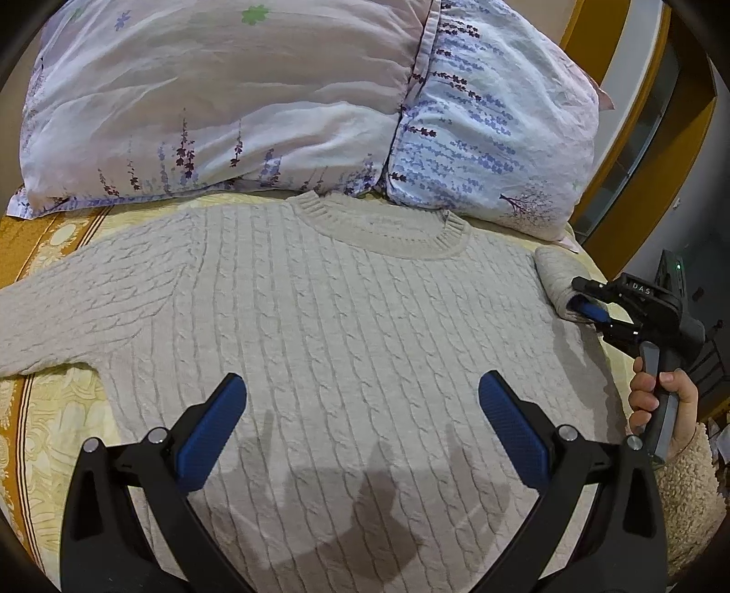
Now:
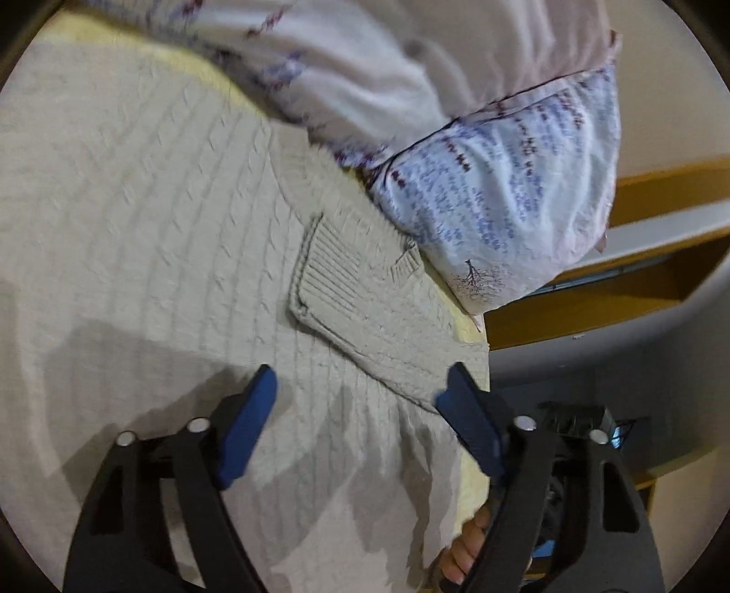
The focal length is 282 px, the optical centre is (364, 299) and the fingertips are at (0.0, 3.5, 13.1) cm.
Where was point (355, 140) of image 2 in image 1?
[347, 174]
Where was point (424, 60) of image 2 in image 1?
[339, 97]
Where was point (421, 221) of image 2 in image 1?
[438, 192]
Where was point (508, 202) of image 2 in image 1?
[483, 131]
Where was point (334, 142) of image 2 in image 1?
[337, 185]
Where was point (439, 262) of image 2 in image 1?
[481, 213]
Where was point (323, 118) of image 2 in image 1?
[316, 177]
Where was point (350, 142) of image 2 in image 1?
[346, 178]
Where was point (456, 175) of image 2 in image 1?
[431, 143]
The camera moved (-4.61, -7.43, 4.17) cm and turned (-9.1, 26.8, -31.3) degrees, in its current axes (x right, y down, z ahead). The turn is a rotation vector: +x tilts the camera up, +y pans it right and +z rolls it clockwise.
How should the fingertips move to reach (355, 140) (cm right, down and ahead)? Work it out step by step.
Match in image 1: (347, 174)
Lens distortion: too large to triangulate
Estimated depth ≈ 21.0 cm
Right of the camera ≈ -0.8 cm
Down from the camera ≈ -13.4 cm
From the fingertips = (right, down, depth) − fingertips = (-0.8, -13.4, 21.0) − (0.0, 3.5, 13.1) = (-0.8, -16.9, 7.9) cm
Between the fingers? no
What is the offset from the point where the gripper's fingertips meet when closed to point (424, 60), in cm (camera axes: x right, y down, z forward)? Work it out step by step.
Match in image 1: (339, 97)
Lens distortion: too large to triangulate
Estimated depth ≈ 15.8 cm
Right of the camera ≈ 4.7 cm
Down from the camera ≈ -18.8 cm
From the fingertips = (right, down, depth) − fingertips = (4.7, -18.8, 15.8) − (0.0, 3.5, 13.1) = (4.7, -22.3, 2.7) cm
Between the fingers? no
